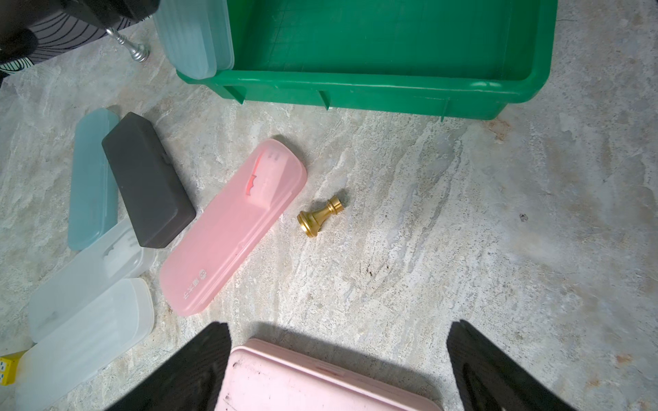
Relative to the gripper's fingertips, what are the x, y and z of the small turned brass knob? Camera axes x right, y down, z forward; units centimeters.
[-1.5, -3.8, 13.7]
